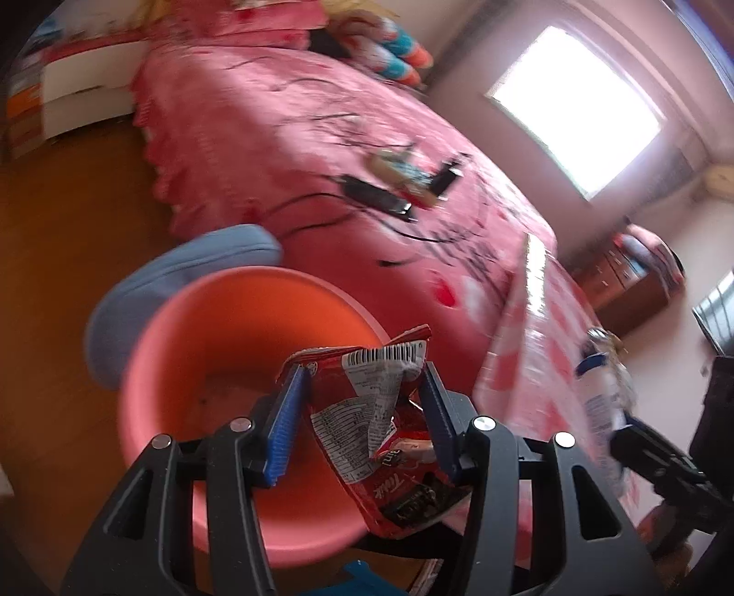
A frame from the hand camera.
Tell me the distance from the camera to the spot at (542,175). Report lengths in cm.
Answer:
207.9 centimeters
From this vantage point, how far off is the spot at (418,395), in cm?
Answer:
11.0 centimeters
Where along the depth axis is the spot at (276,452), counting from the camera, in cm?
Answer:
7.2 centimeters
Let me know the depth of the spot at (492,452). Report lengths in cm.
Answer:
6.2 centimeters
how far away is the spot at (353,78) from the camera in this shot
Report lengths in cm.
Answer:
104.3 centimeters
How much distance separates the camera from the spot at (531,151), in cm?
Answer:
204.7 centimeters
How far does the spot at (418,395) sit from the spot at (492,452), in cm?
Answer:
5.0 centimeters
